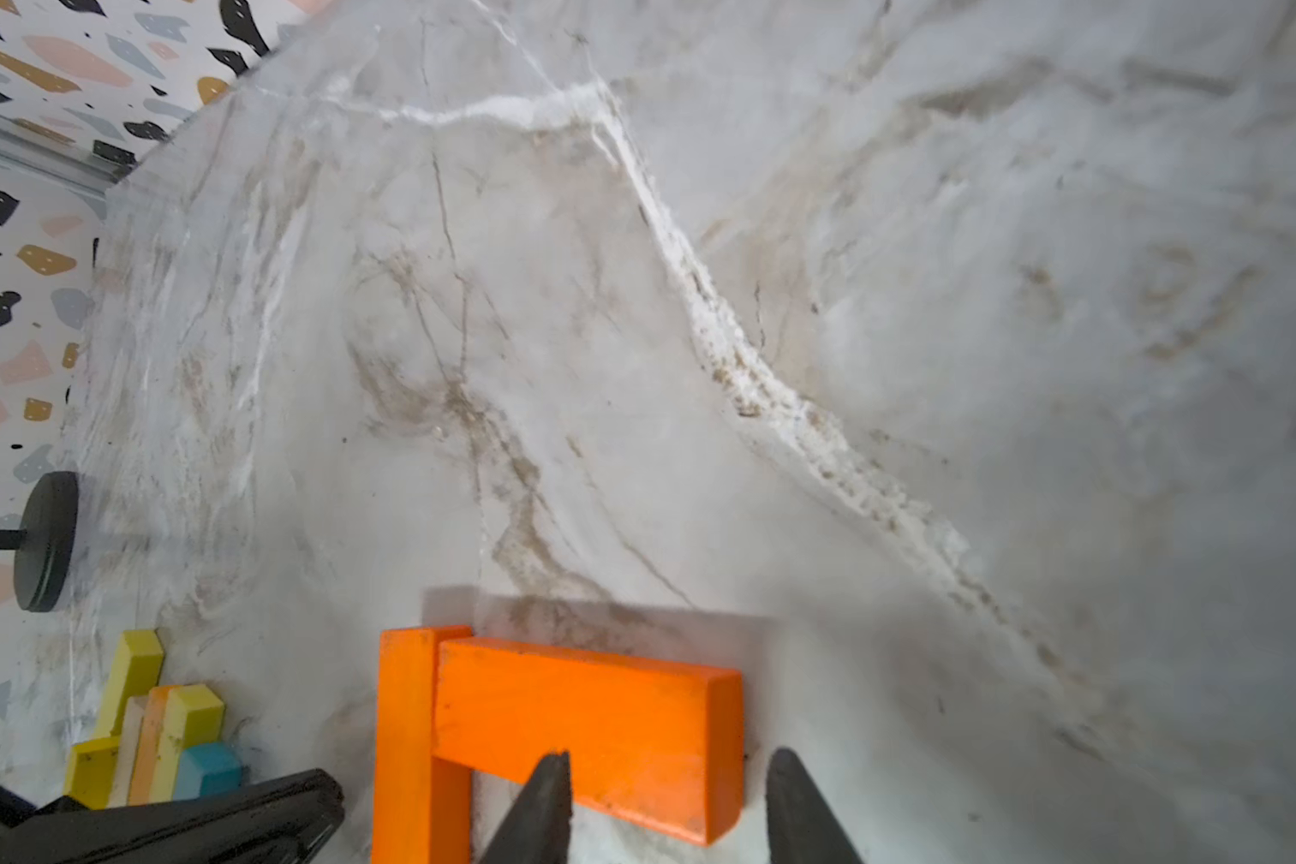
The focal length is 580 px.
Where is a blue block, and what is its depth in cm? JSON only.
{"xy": [209, 767], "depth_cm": 24.5}
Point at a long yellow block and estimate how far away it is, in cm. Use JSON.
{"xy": [134, 670], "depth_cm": 31.6}
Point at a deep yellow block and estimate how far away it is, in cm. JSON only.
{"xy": [89, 774], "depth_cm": 29.8}
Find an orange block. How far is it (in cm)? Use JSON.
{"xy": [642, 718], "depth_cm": 12.0}
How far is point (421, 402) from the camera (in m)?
0.210
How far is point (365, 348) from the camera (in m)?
0.239
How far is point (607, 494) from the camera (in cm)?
15.3
